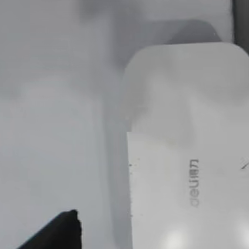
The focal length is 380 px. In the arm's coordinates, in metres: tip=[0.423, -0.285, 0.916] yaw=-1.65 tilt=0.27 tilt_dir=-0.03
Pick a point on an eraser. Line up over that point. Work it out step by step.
Eraser: pixel (193, 177)
Spot straight below the gripper: (175, 190)
Gap right in the picture: about 0.009 m
Gap up in the picture: about 0.006 m
Picture right, in the arm's axes = (cos(yaw), sin(yaw)) = (cos(-1.65), sin(-1.65)) = (-0.079, -0.997)
Picture up, in the arm's axes = (-sin(yaw), cos(yaw)) = (0.997, -0.079)
Move = gap right * picture right + gap up * picture up = 0.009 * (-0.079, -0.997) + 0.006 * (0.997, -0.079) = (0.005, -0.009) m
Target = tip + move = (0.423, -0.285) + (0.005, -0.009) = (0.428, -0.294) m
Distance to move = sqrt(0.005^2 + (-0.009)^2) = 0.010 m
Lined up already (within 0.02 m)? 0.010 < 0.02, so yes
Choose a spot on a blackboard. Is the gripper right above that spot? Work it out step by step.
Blackboard: pixel (25, 138)
Spot straight below the gripper: (175, 190)
Gap right in the picture: about -0.083 m
Gap up in the picture: about 0.021 m
Picture right, in the arm's axes = (cos(yaw), sin(yaw)) = (cos(-1.65), sin(-1.65)) = (-0.079, -0.997)
Picture up, in the arm's axes = (-sin(yaw), cos(yaw)) = (0.997, -0.079)
Move = gap right * picture right + gap up * picture up = -0.083 * (-0.079, -0.997) + 0.021 * (0.997, -0.079) = (0.027, 0.081) m
Target = tip + move = (0.423, -0.285) + (0.027, 0.081) = (0.450, -0.204) m
Distance to move = sqrt(0.027^2 + 0.081^2) = 0.085 m
Lined up (within 0.02 m)? 0.085 >= 0.02, so no
